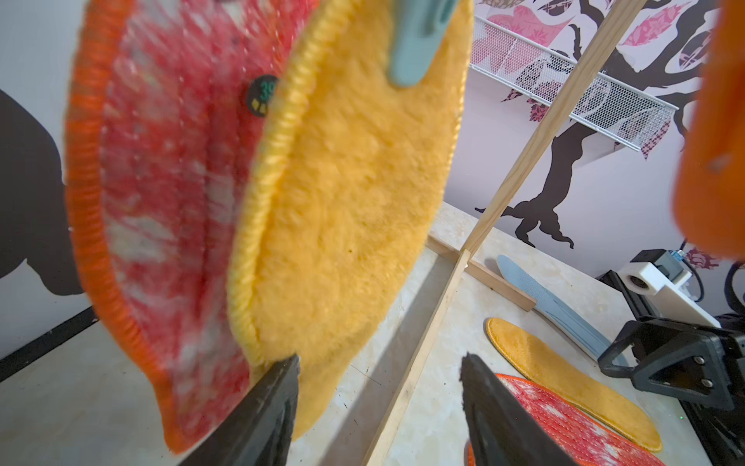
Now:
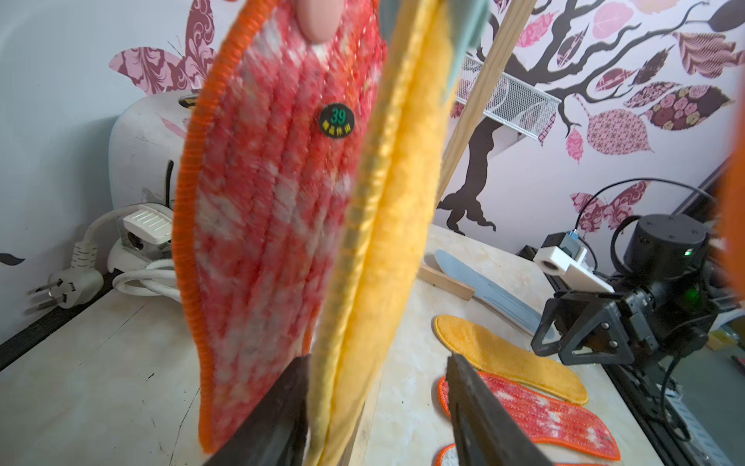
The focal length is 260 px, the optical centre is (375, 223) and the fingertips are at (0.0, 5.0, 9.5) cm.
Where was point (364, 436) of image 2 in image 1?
[407, 395]
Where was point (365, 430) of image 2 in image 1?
[408, 391]
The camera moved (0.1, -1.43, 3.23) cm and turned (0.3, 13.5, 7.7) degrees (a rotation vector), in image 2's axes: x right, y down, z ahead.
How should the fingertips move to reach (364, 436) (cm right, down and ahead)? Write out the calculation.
Match in image 1: (407, 395)
Lens distortion: small
Without the rotation = (407, 395) rotated by (-0.3, -13.5, -7.7) degrees = (368, 393)
Shift in y = 393 − 436 = -43 px
Pixels from centre = 393 − 223 = 170 px
Depth = (focal length × move down − pixels from centre × move ahead) / shift = (260 × (-1.43) − 170 × 3.23) / (-43) = (-371.8 − 549.1) / (-43) = -920.9 / (-43) = 21.4 cm
Right of the camera ≈ -0.9 cm
Down from the camera ≈ 16.4 cm
Offset = (right, down, depth) − fingertips = (-0.9, 16.4, 21.4) − (0.0, 5.0, 9.5) = (-0.9, 11.4, 11.9) cm
Between the fingers? no
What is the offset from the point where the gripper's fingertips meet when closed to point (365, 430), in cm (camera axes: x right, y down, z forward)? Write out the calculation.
Match in image 1: (408, 391)
Lens distortion: small
Without the rotation = (408, 391) rotated by (-0.3, -13.5, -7.7) degrees = (369, 389)
Shift in y = 389 − 430 = -41 px
Pixels from centre = 389 − 223 = 166 px
Depth = (focal length × move down − pixels from centre × move ahead) / shift = (260 × (-1.43) − 166 × 3.23) / (-41) = (-371.8 − 536.18) / (-41) = -907.98 / (-41) = 22.1 cm
Right of the camera ≈ -0.8 cm
Down from the camera ≈ 16.5 cm
Offset = (right, down, depth) − fingertips = (-0.8, 16.5, 22.1) − (0.0, 5.0, 9.5) = (-0.8, 11.5, 12.6) cm
Between the fingers? no
